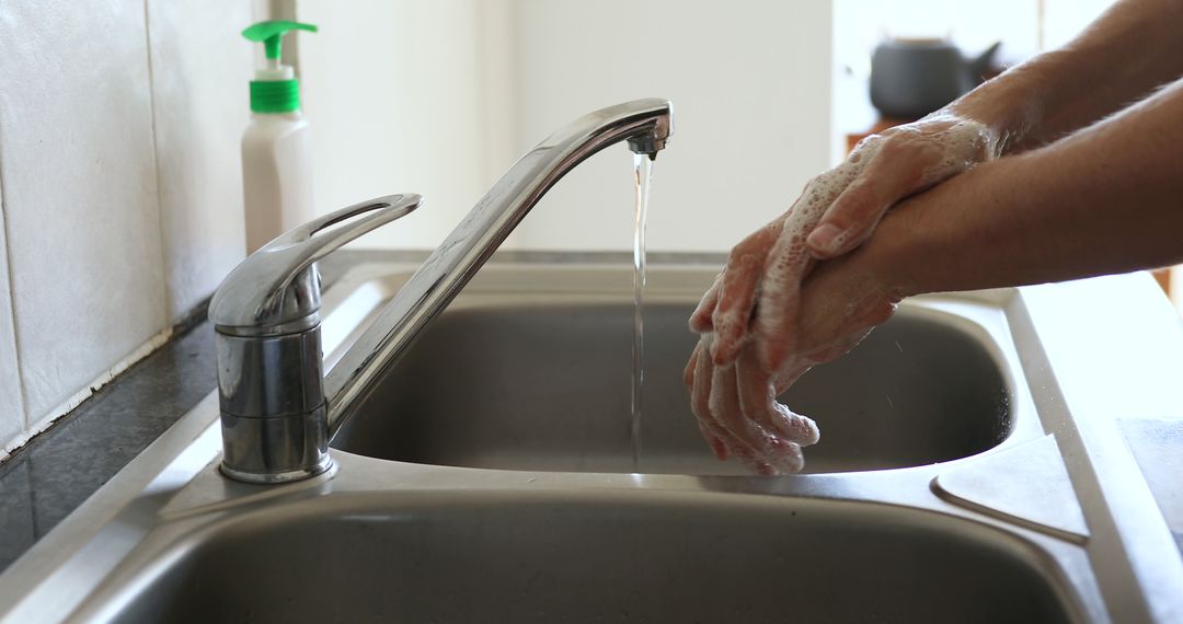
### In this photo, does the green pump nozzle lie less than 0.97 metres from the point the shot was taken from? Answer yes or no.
No.

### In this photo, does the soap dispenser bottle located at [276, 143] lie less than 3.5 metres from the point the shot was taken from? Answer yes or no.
Yes.

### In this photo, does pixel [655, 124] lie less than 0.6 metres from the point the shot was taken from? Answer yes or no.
No.

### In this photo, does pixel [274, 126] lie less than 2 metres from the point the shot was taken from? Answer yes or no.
Yes.

